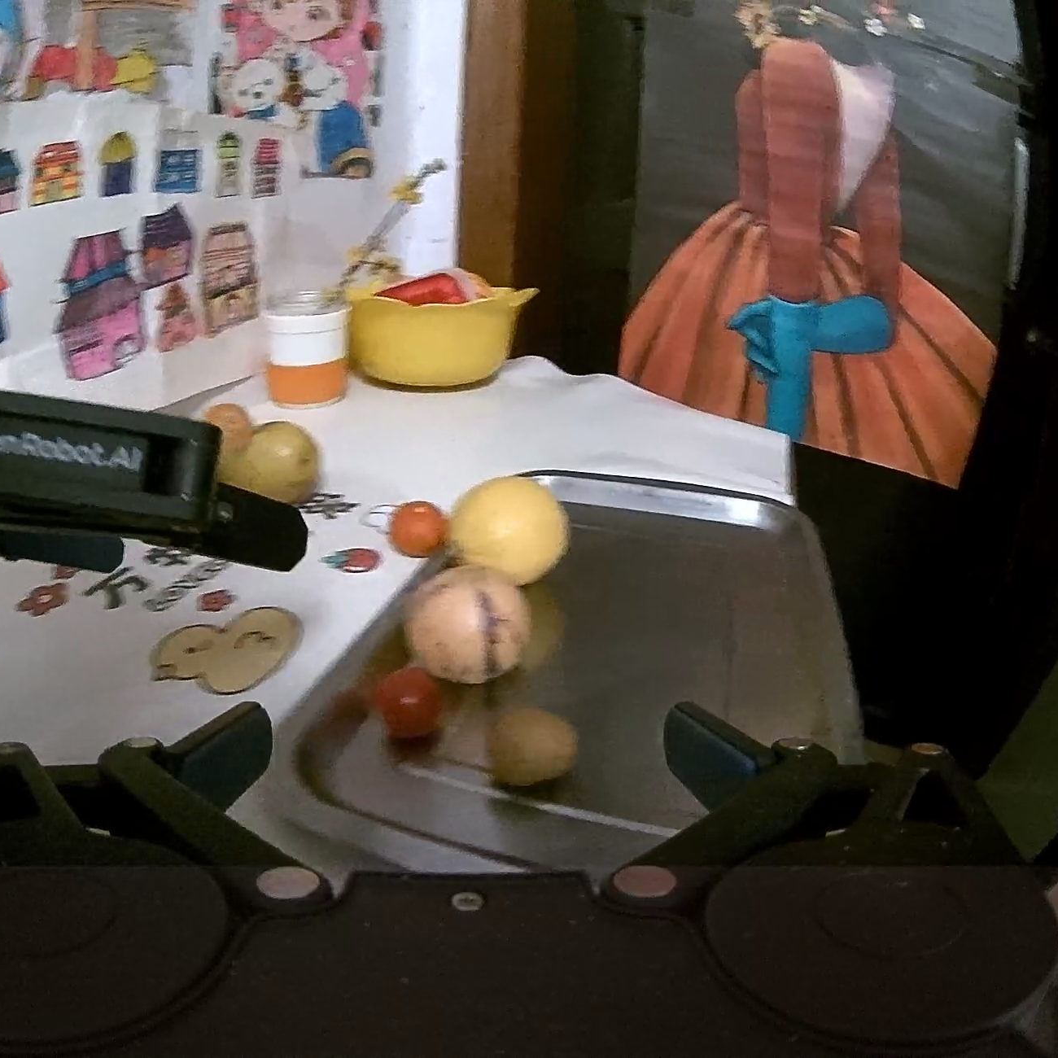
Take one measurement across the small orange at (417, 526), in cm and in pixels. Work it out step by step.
Actual size: about 3.0 cm
Edge pixels: (417, 501), (417, 557)
Size in the image = 557 - 501 = 56 px
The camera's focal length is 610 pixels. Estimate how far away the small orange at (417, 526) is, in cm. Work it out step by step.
Distance = focal length * actual size / size in the image = 610 * 3.0 / 56 = 32.7 cm
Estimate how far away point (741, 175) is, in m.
0.669
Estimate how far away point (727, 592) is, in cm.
29.8
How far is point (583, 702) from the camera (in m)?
0.234
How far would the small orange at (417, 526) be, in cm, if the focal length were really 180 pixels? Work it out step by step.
Distance = focal length * actual size / size in the image = 180 * 3.0 / 56 = 9.6 cm
